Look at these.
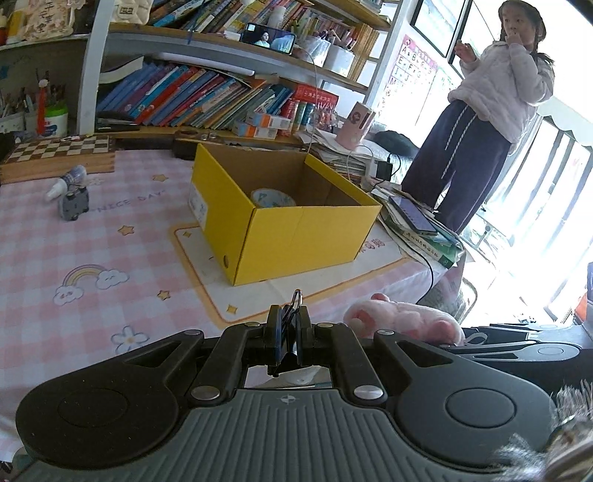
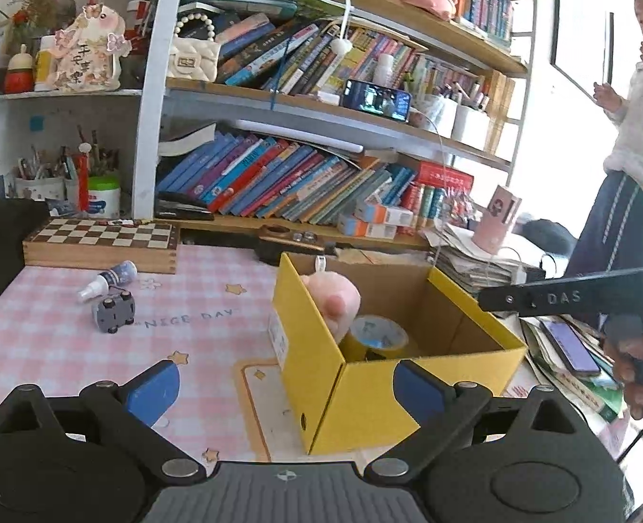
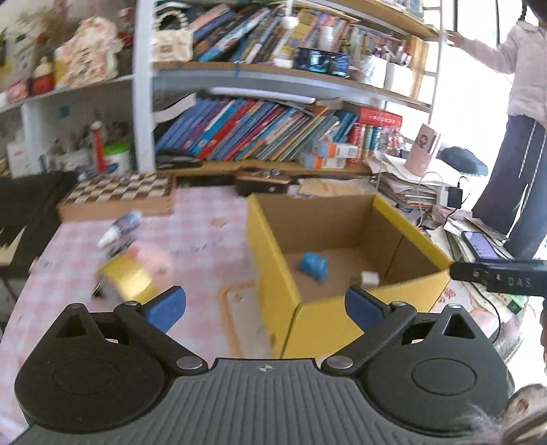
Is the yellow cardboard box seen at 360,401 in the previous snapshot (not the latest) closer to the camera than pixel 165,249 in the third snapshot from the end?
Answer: Yes.
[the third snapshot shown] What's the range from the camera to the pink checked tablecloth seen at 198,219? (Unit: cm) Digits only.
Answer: 52.4
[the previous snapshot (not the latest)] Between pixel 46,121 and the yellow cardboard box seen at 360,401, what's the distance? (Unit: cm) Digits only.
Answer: 101.2
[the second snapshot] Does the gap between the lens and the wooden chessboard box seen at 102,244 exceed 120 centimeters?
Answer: No.
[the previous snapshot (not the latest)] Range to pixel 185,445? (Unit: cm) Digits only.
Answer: 27.3
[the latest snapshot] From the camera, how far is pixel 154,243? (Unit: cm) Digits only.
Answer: 44.0
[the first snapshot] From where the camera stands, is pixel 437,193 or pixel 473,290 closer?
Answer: pixel 437,193
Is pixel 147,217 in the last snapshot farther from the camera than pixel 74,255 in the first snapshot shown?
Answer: Yes.
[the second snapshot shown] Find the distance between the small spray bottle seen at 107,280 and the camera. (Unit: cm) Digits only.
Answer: 44.6
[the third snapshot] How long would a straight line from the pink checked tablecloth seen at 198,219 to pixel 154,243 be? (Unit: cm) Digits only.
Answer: 11.6
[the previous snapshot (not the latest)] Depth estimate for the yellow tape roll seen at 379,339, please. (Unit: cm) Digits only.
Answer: 46.4
